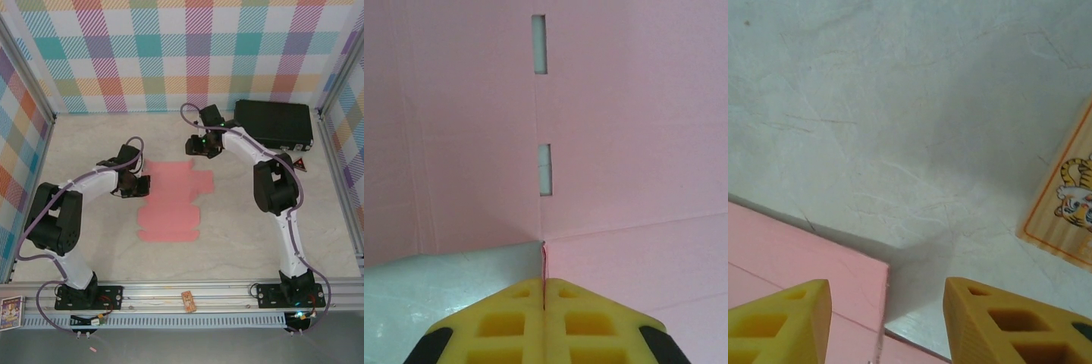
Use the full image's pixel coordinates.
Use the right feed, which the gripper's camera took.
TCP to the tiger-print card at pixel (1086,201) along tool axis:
0.022 m.
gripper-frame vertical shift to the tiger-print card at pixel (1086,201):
Up: 0.021 m.
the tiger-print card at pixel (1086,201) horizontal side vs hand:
Right.
